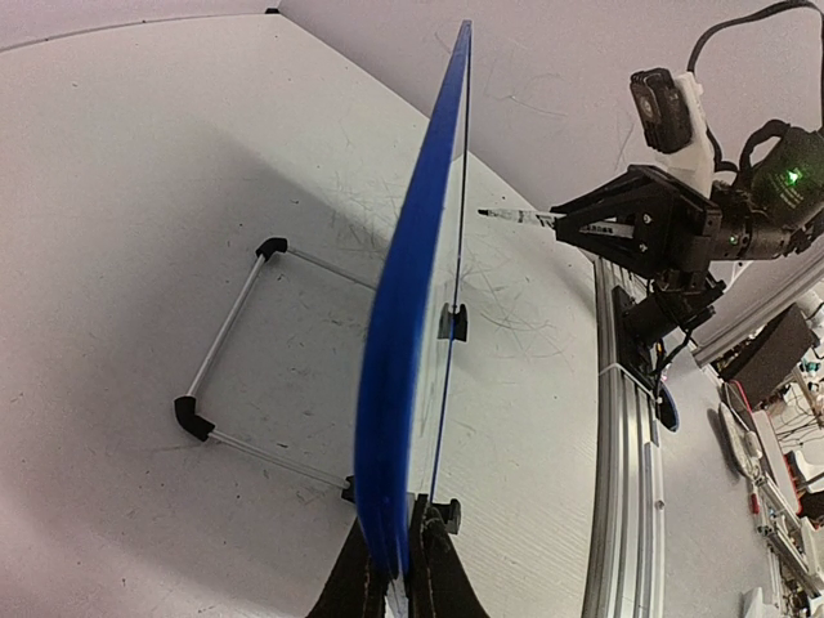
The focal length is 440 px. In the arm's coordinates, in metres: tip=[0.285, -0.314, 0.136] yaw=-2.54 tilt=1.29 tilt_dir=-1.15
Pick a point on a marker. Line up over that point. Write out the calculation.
Marker: at (528, 218)
Spot straight below the gripper: (256, 577)
Gap right in the picture ~ 0.105 m
Gap up in the picture ~ 0.214 m
Picture right, in the arm's axes = (cos(yaw), sin(yaw)) = (cos(-2.54), sin(-2.54)) = (-0.824, -0.566)
Picture up, in the arm's axes = (-sin(yaw), cos(yaw)) = (0.566, -0.824)
Move = gap right * picture right + gap up * picture up = 0.105 * (-0.824, -0.566) + 0.214 * (0.566, -0.824) = (0.035, -0.236) m
New position = tip + move = (0.285, -0.314) + (0.035, -0.236) = (0.320, -0.550) m
Length of the move = sqrt(0.035**2 + (-0.236)**2) = 0.239 m
Lined up before the move (within 0.02 m)? 0.239 >= 0.02, so no
